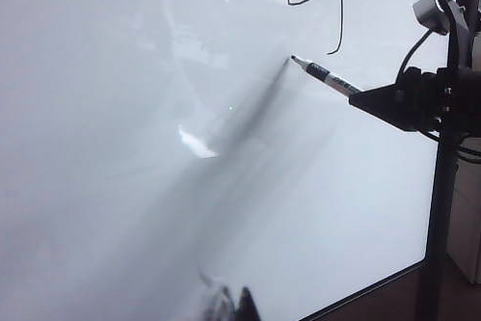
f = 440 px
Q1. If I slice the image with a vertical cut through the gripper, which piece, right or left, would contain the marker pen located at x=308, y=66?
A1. Right

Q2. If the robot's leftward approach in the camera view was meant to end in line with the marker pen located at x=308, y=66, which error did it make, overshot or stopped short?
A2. Overshot

